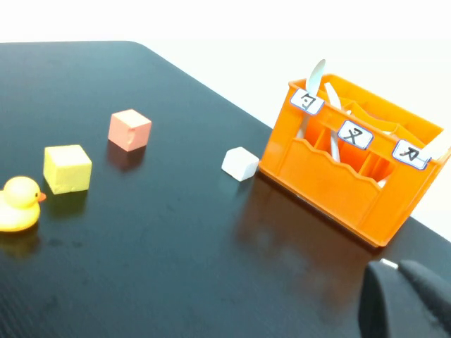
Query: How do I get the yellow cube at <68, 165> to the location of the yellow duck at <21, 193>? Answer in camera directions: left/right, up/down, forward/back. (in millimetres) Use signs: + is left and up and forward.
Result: [21, -26, -53]
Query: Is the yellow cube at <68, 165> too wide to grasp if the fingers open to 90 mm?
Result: no
